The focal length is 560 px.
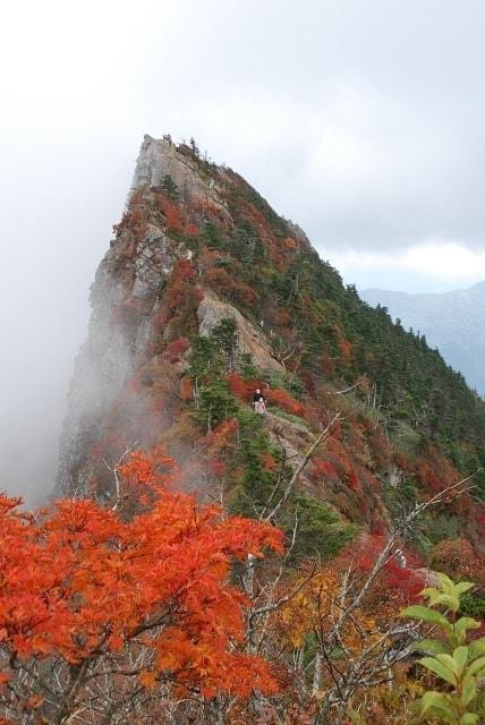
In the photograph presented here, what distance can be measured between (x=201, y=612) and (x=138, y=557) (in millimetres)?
1004

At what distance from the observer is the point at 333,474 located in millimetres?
30500

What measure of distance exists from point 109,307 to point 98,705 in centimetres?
4946

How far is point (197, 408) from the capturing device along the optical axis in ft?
108

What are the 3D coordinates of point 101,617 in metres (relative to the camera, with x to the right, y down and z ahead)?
(-1.21, 2.19, 4.78)

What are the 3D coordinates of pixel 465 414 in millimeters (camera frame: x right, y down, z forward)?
(31013, 7181, 77812)

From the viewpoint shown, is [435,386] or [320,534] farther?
[435,386]

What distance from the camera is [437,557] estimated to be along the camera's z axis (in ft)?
75.2

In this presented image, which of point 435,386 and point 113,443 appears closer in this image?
point 113,443

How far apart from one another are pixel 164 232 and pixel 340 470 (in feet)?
95.3

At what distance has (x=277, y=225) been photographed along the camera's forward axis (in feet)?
260

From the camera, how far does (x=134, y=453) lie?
8914 mm

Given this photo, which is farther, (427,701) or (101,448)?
(101,448)

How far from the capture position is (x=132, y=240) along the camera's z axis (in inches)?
2058

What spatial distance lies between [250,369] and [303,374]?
1136 centimetres

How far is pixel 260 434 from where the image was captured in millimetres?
28766

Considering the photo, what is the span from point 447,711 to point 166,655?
242cm

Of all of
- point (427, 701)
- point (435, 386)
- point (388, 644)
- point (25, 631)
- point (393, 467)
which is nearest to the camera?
point (427, 701)

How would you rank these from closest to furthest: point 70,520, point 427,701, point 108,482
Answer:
point 427,701 → point 70,520 → point 108,482

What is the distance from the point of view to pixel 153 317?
4706cm

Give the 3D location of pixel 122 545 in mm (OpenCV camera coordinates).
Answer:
(-1316, 2015, 6152)

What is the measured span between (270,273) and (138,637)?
53297 mm

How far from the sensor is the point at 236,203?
231ft
